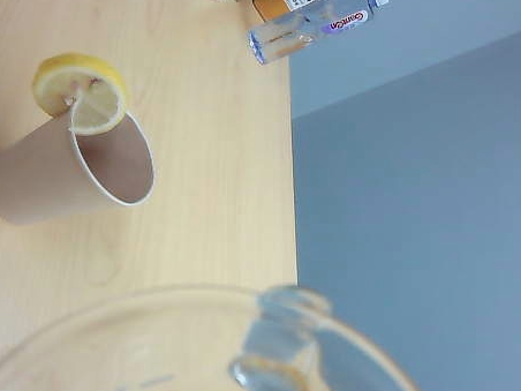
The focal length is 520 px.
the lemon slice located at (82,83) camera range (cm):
31
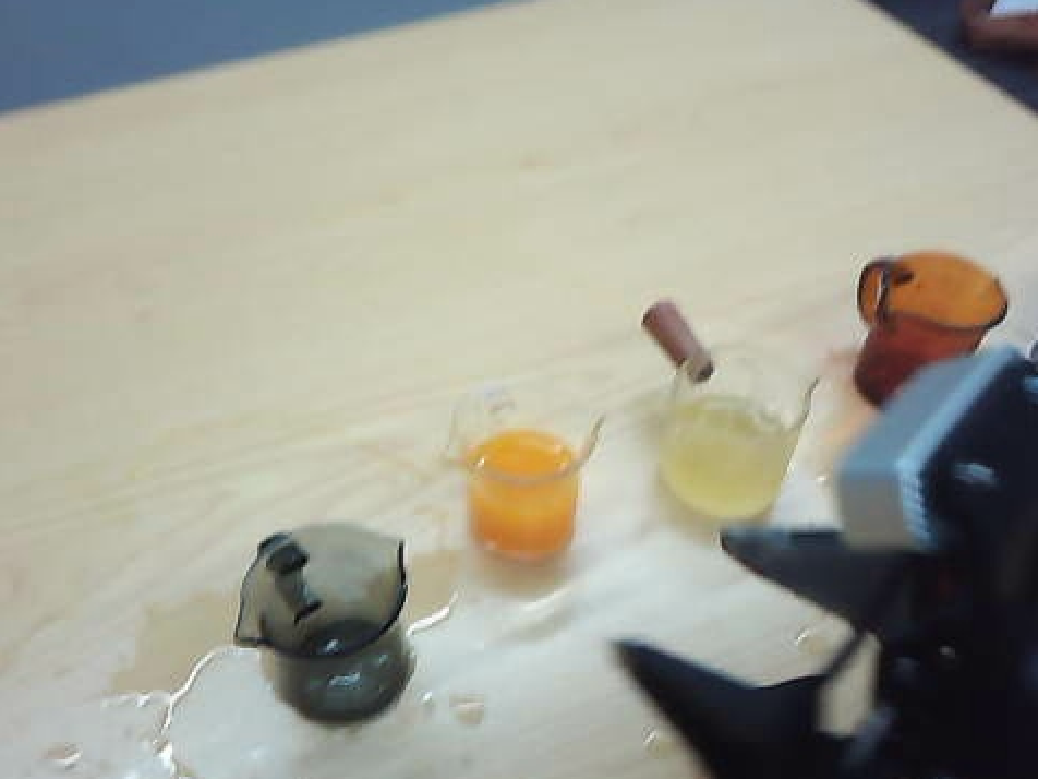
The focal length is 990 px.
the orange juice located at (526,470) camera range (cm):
43
